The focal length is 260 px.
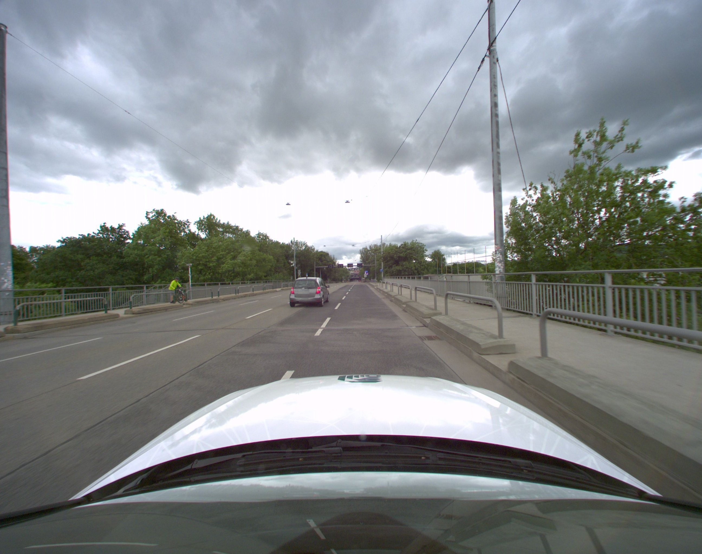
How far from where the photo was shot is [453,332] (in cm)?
590

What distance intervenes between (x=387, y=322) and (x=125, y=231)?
5104 centimetres

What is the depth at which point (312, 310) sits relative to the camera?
1245 cm

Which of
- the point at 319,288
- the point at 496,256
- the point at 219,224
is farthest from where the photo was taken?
the point at 219,224

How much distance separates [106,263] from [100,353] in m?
42.1

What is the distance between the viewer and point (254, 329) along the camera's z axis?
25.7ft

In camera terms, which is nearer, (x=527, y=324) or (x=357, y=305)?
(x=527, y=324)

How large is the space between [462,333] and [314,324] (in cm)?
478

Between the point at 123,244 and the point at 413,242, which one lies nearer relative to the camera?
the point at 123,244

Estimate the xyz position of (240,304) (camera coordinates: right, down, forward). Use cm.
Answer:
(-762, 187, 1734)

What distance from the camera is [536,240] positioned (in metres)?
10.6

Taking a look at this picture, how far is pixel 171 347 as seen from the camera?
5.89m

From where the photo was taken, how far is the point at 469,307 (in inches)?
413

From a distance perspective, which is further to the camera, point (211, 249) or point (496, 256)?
point (211, 249)

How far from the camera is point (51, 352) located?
19.7 feet

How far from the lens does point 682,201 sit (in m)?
6.99

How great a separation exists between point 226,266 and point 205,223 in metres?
21.0

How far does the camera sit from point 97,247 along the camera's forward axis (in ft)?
120

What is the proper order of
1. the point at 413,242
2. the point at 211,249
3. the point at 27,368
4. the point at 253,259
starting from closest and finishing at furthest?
the point at 27,368 → the point at 211,249 → the point at 253,259 → the point at 413,242

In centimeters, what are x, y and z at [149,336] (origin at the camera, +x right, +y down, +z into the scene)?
(-576, 169, 731)

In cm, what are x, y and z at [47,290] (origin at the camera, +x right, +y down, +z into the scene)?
(-1381, 66, 1178)

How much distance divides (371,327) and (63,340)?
28.6 feet

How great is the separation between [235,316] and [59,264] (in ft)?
133
